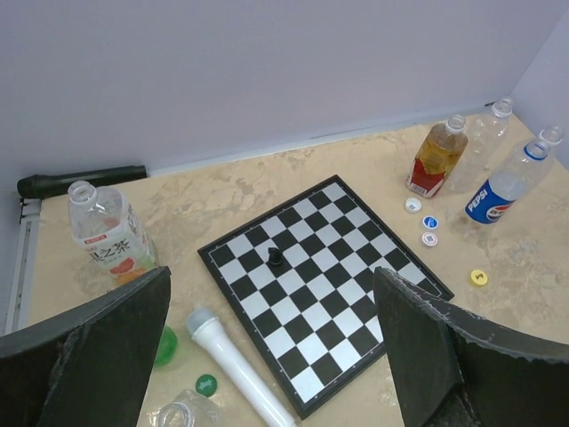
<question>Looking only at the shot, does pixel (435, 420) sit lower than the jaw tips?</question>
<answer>Yes</answer>
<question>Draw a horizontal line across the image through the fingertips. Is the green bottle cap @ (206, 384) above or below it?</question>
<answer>Below</answer>
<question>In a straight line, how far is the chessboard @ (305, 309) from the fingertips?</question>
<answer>42.8 cm</answer>
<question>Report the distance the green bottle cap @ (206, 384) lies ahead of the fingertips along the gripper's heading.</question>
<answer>7.1 cm</answer>
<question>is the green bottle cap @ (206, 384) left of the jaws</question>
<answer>Yes</answer>
